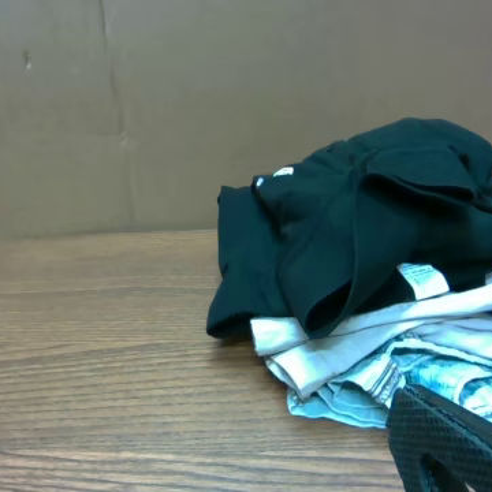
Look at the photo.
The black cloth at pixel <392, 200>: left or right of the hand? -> right
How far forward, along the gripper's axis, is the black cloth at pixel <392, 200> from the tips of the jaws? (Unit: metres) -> 0.212 m
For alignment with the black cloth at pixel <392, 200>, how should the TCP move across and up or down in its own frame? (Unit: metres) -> right 0.141 m, then down 0.025 m
